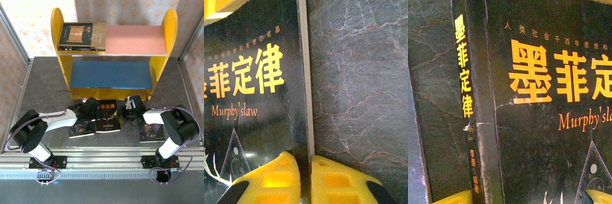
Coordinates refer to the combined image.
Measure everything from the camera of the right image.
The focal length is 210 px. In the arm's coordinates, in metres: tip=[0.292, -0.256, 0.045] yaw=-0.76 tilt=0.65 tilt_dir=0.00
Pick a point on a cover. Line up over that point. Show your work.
Cover: pixel (577, 104)
Spot straight below the gripper: (535, 200)
Offset right in the image ~ 0.032 m
Offset up in the image ~ 0.045 m
Image right, in the arm's axes = (cos(yaw), sin(yaw)) = (cos(-0.76), sin(-0.76)) = (0.725, -0.689)
Image up, in the arm's axes = (-sin(yaw), cos(yaw)) = (0.689, 0.725)
Move = offset right * image right + offset up * image up = 0.032 * (0.725, -0.689) + 0.045 * (0.689, 0.725) = (0.054, 0.011) m
Target = tip + move = (0.292, -0.256) + (0.054, 0.011) = (0.346, -0.245) m
Distance to move = sqrt(0.054**2 + 0.011**2) = 0.055 m
Already lined up (within 0.02 m)? 0.055 >= 0.02, so no
